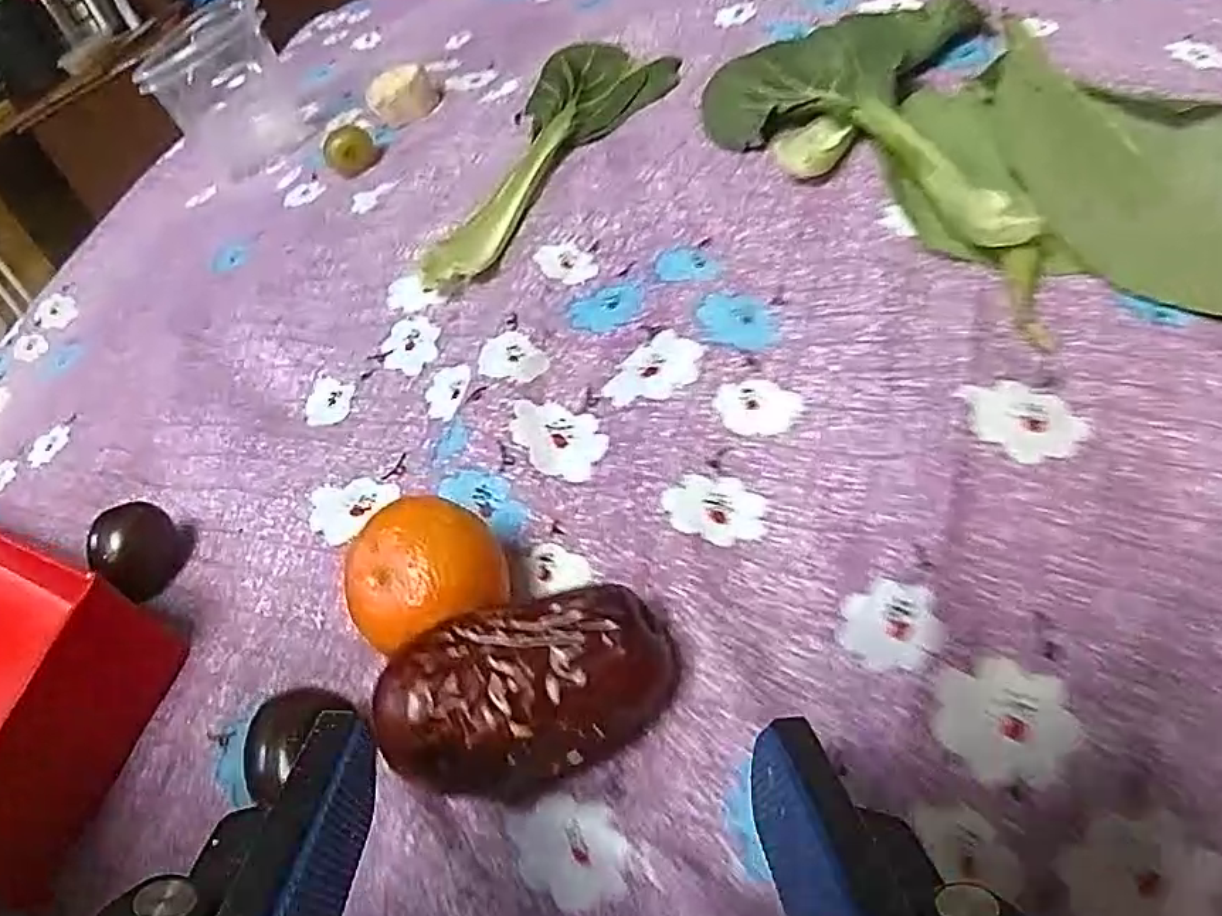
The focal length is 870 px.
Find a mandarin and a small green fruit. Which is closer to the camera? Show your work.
Mandarin: pixel (427, 572), depth ≈ 15.9 cm
Small green fruit: pixel (349, 149), depth ≈ 35.1 cm
Comparison: 15.9 < 35.1
Closer to the camera: mandarin
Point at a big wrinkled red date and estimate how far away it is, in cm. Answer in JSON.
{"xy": [523, 688], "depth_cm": 13.8}
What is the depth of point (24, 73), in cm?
128.5
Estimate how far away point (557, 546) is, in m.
0.184
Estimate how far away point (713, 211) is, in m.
0.244
